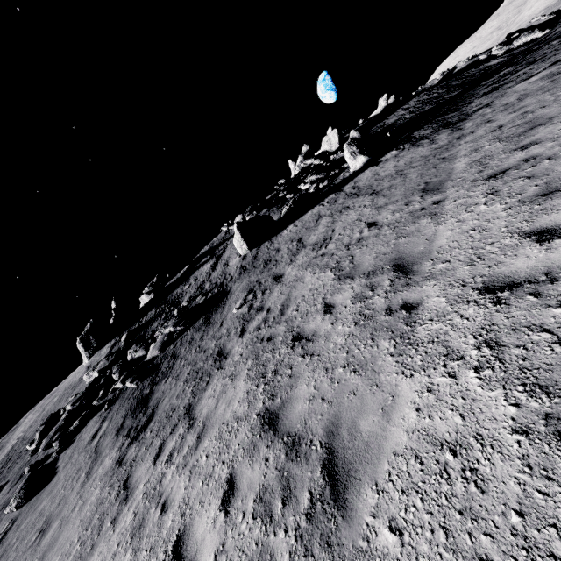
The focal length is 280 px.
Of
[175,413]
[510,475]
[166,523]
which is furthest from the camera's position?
[175,413]

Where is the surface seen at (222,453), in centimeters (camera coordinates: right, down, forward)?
(-108, 320, 518)

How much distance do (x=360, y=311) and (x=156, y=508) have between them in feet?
18.2

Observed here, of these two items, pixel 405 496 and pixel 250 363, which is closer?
pixel 405 496

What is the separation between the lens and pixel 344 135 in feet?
121

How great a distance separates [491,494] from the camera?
2.12m

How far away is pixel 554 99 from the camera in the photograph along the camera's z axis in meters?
7.55

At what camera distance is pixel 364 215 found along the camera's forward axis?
35.2ft

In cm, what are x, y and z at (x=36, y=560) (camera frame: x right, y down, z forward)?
(-638, 732, 733)

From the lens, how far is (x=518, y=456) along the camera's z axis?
7.11ft

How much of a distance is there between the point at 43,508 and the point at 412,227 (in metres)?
14.7

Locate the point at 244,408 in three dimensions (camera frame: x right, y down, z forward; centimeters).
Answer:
(-76, 267, 588)

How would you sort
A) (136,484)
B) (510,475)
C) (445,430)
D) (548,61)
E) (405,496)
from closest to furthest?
(510,475) → (405,496) → (445,430) → (136,484) → (548,61)

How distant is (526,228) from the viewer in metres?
4.16

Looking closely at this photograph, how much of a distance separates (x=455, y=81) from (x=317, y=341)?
3234 centimetres

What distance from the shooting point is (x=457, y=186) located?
741cm

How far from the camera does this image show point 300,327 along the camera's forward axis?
7125 millimetres

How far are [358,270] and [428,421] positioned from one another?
470 cm

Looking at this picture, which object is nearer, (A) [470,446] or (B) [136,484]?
(A) [470,446]

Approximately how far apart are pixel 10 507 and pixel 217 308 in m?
10.8

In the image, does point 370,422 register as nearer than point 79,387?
Yes

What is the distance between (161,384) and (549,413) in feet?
38.5

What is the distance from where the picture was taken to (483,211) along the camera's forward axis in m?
5.42
